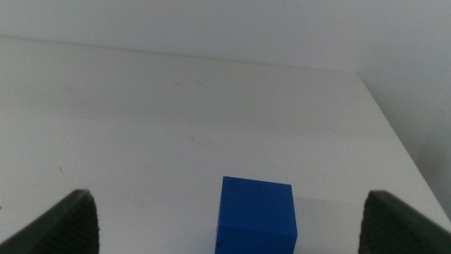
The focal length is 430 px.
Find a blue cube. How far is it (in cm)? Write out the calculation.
Position in the image: (257, 224)
Edges: (217, 225), (297, 234)
Apparent size = sqrt((297 - 217)**2 + (234 - 225)**2) = 81 px
Real size ~ 4.8 cm
Depth = focal length * real size / apparent size = 430 * 4.8 / 81 = 25.5 cm
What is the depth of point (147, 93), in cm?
53.2
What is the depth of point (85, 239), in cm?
10.7
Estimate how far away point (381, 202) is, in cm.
10.6
